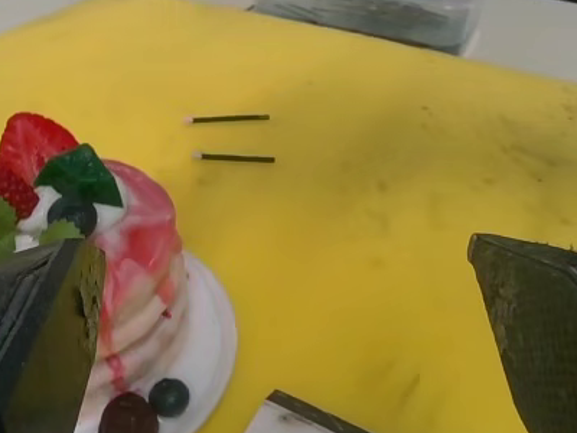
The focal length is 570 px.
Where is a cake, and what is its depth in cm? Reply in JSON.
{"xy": [51, 191], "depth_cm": 18.3}
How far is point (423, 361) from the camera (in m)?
0.23
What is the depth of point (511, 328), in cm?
8.8
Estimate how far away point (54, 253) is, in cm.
8.5
